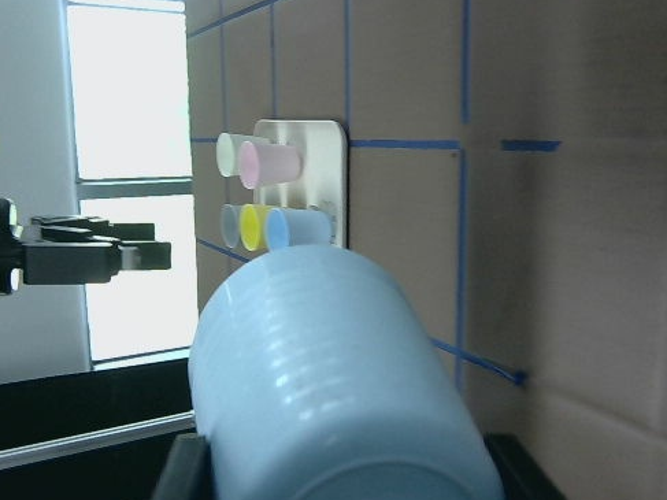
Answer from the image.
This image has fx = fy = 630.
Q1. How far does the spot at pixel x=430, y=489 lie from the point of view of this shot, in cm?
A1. I'd estimate 12.0 cm.

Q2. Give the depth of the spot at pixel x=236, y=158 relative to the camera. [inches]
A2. Approximately 42.3 in.

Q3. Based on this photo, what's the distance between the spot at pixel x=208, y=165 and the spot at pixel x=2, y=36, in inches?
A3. About 49.3 in apart.

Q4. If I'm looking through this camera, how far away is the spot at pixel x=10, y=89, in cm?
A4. Around 218.6 cm.

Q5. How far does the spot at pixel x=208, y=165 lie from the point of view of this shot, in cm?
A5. The spot at pixel x=208, y=165 sits about 142.6 cm away.

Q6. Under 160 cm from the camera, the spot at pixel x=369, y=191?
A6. yes

